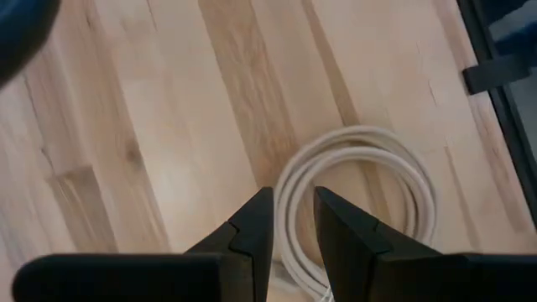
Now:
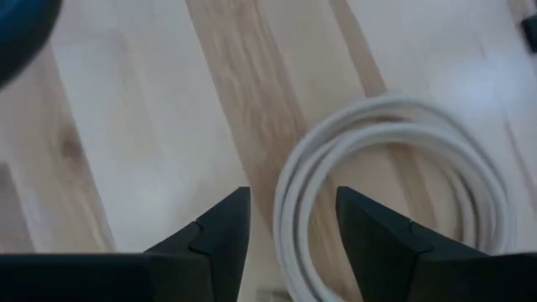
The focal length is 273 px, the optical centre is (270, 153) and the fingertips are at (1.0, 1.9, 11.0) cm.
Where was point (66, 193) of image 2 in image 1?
[131, 188]
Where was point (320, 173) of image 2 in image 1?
[306, 179]
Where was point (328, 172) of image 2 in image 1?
[312, 179]
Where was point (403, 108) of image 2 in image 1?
[370, 136]
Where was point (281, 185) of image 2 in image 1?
[279, 186]
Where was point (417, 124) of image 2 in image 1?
[380, 149]
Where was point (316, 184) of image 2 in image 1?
[303, 187]
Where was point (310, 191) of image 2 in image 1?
[298, 192]
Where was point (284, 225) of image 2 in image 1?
[280, 216]
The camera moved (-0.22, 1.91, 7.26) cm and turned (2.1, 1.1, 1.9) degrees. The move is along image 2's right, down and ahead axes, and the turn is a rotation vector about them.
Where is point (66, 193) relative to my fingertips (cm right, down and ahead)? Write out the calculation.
Match in image 1: (131, 188)
Lens distortion: small
Without the rotation = (131, 188) rotated by (-2.1, -1.1, -1.9) degrees = (125, 203)
Parallax in x = 125 - 66 = 59 px
Pixels from centre = 125 - 270 = -145 px
Depth = (focal length * move right - pixels from centre * move ahead) / parallax = (273 * (-0.22) - (-145) * 7.26) / 59 = (-60.06 - (-1052.7)) / 59 = 992.64 / 59 = 16.8 cm
Right of the camera ≈ -12.7 cm
Down from the camera ≈ 2.5 cm
Offset = (right, down, depth) - fingertips = (-12.7, 2.5, 16.8) - (1.0, 1.9, 11.0) = (-13.7, 0.6, 5.8) cm
Would the fingertips close on that exact spot? no
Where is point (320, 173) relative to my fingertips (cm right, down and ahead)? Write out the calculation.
Match in image 1: (306, 179)
Lens distortion: small
Without the rotation = (306, 179) rotated by (-2.1, -1.1, -1.9) degrees = (302, 188)
Parallax in x = 302 - 320 = -18 px
Pixels from centre = 302 - 270 = 32 px
Depth = (focal length * move right - pixels from centre * move ahead) / parallax = (273 * (-0.22) - 32 * 7.26) / (-18) = (-60.06 - 232.32) / (-18) = -292.38 / (-18) = 16.2 cm
Right of the camera = (x - centre x) * depth / focal length = (320 - 270) * 16.2 / 273 = 3.0 cm
Down from the camera = (y - centre y) * depth / focal length = (173 - 153) * 16.2 / 273 = 1.2 cm
Offset = (right, down, depth) - fingertips = (3.0, 1.2, 16.2) - (1.0, 1.9, 11.0) = (2.0, -0.7, 5.2) cm
Would the fingertips close on that exact spot? no
